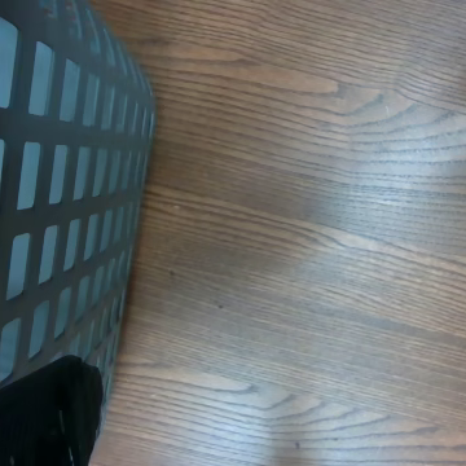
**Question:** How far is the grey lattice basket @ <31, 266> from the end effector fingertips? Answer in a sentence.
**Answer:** The gap from the gripper tips to the grey lattice basket is around 13 cm.

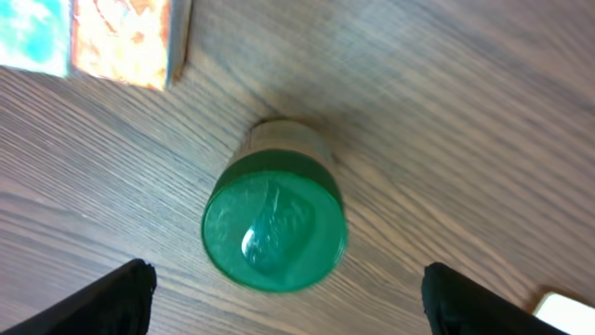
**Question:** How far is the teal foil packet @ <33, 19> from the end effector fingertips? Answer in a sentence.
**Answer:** The gap from the gripper tips to the teal foil packet @ <33, 19> is around 18 cm.

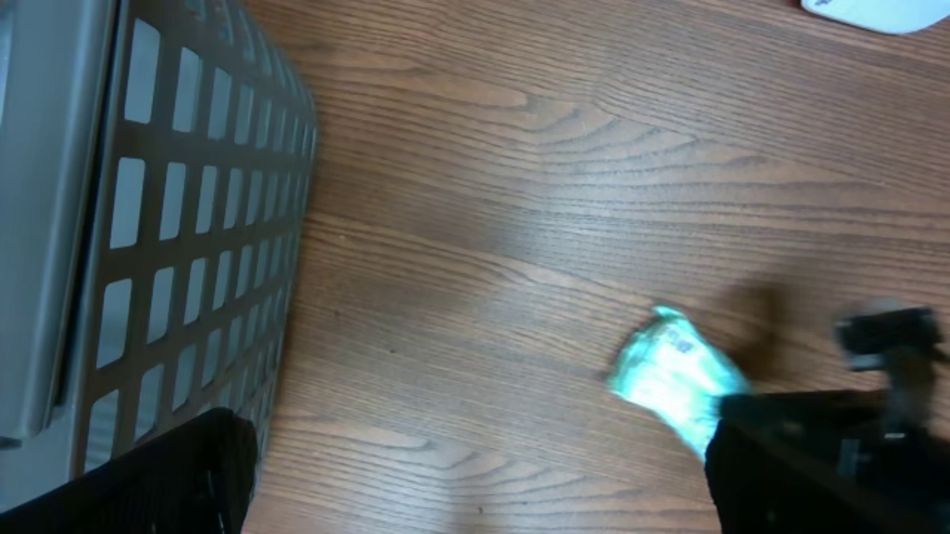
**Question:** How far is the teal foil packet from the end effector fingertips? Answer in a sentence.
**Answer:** The gap from the gripper tips to the teal foil packet is around 30 cm.

